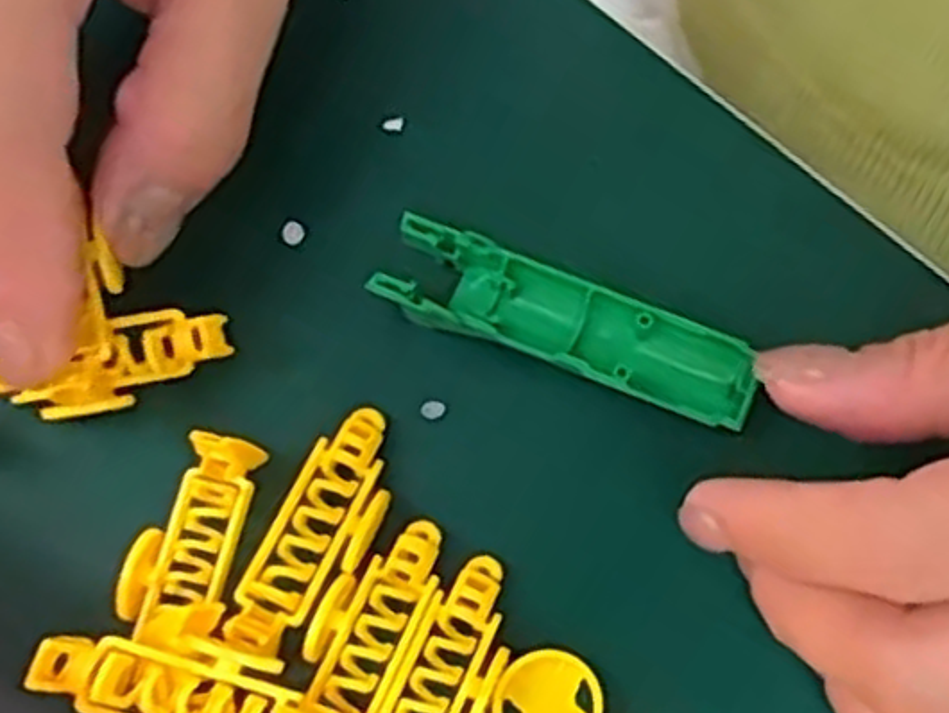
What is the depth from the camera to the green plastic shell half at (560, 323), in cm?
21.9
